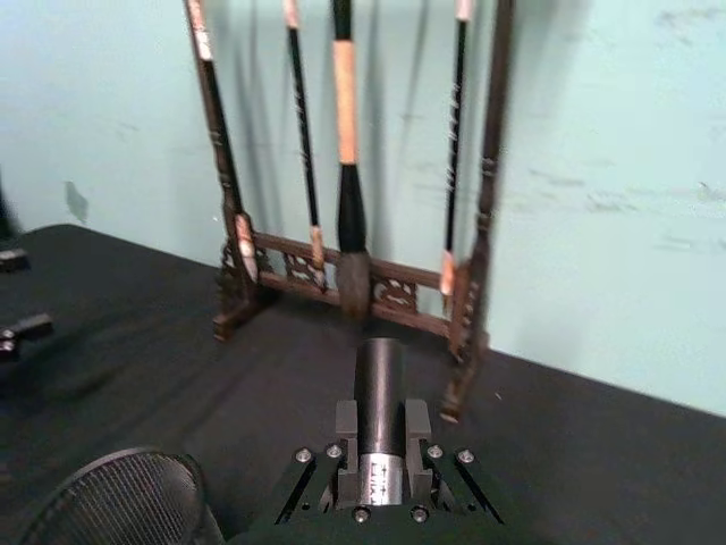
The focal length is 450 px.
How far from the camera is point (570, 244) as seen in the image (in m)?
0.349

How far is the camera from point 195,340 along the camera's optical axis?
0.477 m

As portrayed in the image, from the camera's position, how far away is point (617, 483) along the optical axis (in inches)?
12.27

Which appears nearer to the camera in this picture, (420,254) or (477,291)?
(477,291)

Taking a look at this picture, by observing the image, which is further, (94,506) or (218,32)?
(218,32)

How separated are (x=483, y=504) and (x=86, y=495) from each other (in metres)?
0.226

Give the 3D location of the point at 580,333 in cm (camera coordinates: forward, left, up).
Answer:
(38.1, -18.8, -5.2)

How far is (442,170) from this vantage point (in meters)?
0.375

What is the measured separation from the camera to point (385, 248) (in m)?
0.444

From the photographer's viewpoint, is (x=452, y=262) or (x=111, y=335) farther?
(x=111, y=335)

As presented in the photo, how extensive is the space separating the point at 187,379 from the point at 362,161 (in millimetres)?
265

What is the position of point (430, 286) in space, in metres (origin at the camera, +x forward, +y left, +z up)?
(0.364, -0.057, -0.011)

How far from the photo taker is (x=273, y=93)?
42.7 cm

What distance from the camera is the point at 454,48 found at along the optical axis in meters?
0.324

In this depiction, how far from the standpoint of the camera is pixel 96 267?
0.625 meters

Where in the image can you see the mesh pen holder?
[115,500]

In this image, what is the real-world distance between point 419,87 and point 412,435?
11.31 inches

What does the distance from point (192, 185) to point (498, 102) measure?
16.15 inches
